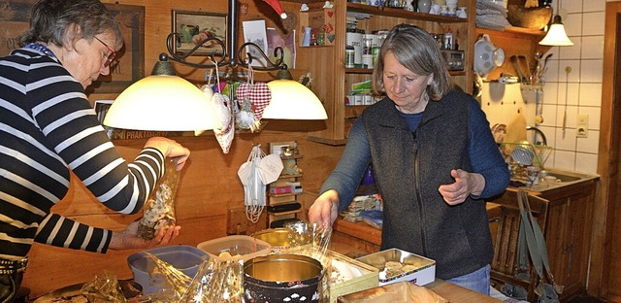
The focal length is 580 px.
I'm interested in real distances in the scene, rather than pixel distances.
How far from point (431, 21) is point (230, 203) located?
156cm

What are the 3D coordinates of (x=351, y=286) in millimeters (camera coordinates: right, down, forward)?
(103, 337, 1439)

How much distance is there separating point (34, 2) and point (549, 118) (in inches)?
139

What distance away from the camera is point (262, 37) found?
2693 mm

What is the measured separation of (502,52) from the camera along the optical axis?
12.4ft

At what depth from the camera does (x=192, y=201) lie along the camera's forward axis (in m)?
2.57

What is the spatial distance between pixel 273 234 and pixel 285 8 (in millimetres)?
1377

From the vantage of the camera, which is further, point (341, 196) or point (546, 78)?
point (546, 78)

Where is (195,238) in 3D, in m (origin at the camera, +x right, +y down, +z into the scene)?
(-0.52, 0.39, 2.60)

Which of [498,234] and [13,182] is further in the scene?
[498,234]

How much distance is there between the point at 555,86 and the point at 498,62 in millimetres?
721

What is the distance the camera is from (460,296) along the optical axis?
1.63m

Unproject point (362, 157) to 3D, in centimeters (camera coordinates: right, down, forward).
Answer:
(18, 2, 204)

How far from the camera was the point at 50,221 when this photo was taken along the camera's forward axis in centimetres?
163

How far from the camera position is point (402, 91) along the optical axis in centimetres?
188

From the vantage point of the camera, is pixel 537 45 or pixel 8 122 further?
pixel 537 45

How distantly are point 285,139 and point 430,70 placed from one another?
1119 millimetres

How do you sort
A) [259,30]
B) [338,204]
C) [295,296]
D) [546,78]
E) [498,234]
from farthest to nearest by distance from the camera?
1. [546,78]
2. [498,234]
3. [259,30]
4. [338,204]
5. [295,296]

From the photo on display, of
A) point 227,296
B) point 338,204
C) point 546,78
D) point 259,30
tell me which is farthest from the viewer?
point 546,78

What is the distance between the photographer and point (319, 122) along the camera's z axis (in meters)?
2.88

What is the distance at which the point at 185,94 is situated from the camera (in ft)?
4.44

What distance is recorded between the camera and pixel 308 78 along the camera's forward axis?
281cm

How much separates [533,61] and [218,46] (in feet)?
8.84
